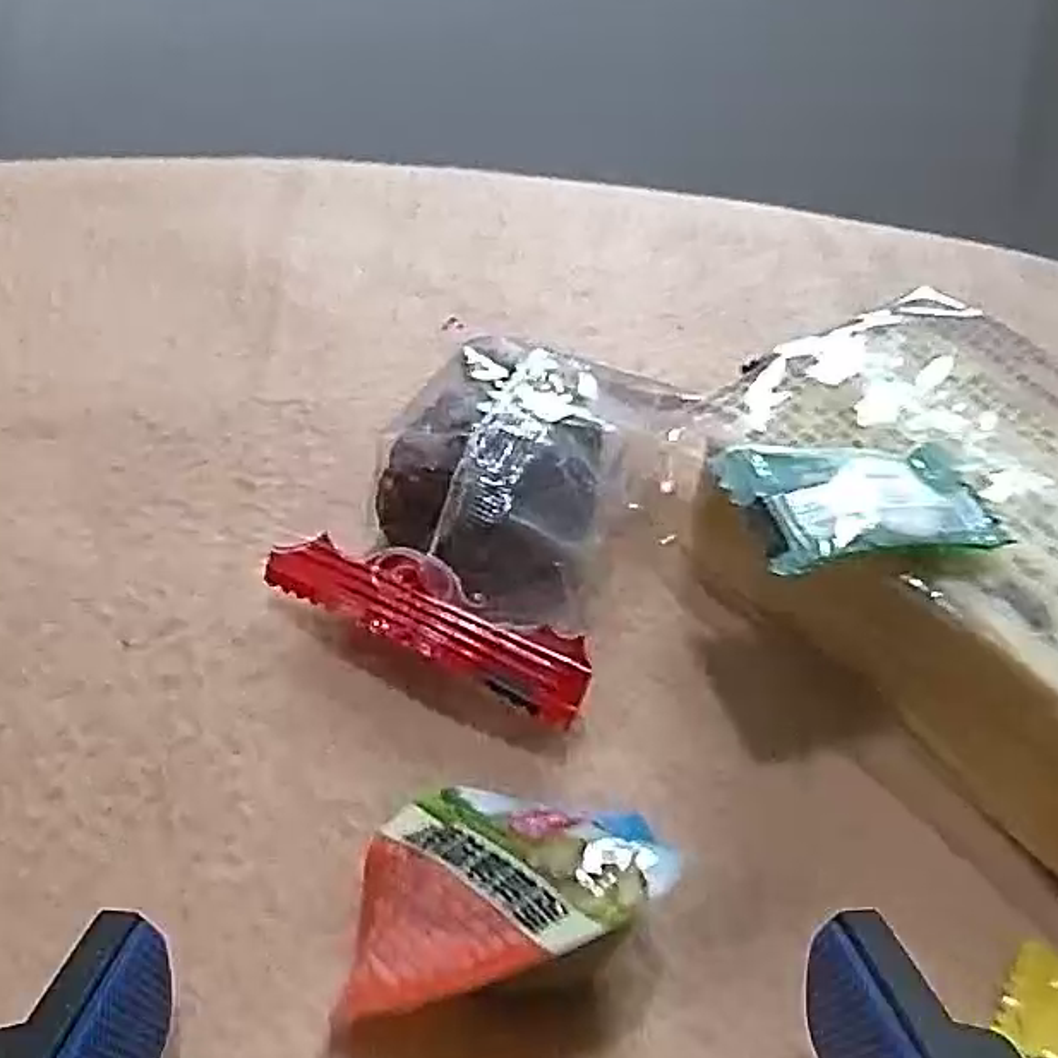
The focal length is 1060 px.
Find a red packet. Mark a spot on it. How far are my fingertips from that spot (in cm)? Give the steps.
Where the fingertips would meet: at (490, 924), depth ≈ 13.1 cm
Red packet: at (426, 633), depth ≈ 15.7 cm
Ahead = object depth − fingertip depth = 15.7 − 13.1 = 2.6 cm
Right of the fingertips ≈ -1.0 cm
Down from the fingertips ≈ -3.7 cm
Total distance = √(ahead² + right² + down²) = √(2.6² + (-1.0)² + (-3.7)²) = 4.6 cm
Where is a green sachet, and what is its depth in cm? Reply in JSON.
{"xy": [861, 508], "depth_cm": 15.4}
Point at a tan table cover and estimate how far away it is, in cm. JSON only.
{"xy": [165, 467], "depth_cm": 18.5}
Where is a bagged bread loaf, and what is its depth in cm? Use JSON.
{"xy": [997, 625], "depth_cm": 15.0}
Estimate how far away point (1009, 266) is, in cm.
31.4
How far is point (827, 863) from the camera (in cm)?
15.3
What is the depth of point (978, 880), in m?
0.155
